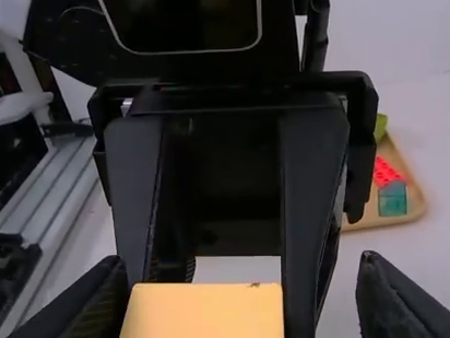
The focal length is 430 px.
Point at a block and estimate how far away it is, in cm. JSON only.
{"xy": [199, 328], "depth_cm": 8.1}
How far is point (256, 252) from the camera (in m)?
0.17
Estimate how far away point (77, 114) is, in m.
0.90
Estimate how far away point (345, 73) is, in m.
0.15
